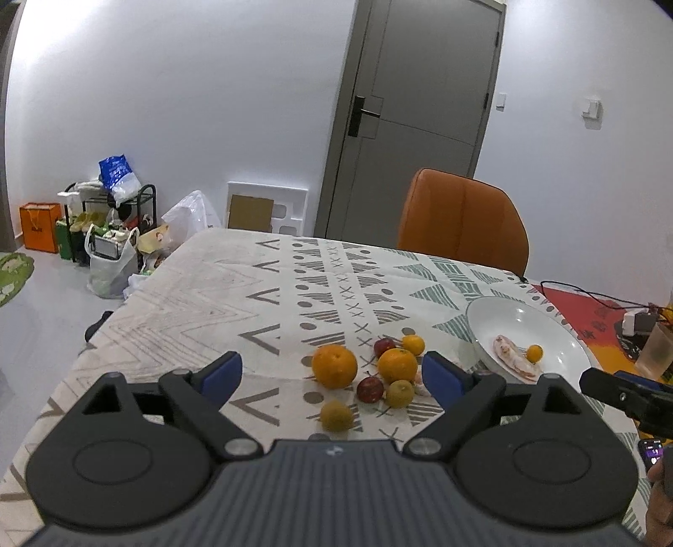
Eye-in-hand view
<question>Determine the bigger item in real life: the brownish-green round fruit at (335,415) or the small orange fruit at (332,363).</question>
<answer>the small orange fruit</answer>
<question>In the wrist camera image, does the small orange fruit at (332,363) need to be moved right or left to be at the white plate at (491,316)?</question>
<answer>right</answer>
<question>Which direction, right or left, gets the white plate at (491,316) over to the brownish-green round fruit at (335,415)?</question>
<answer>left</answer>
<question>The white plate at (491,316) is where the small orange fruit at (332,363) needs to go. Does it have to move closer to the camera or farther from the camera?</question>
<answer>farther</answer>
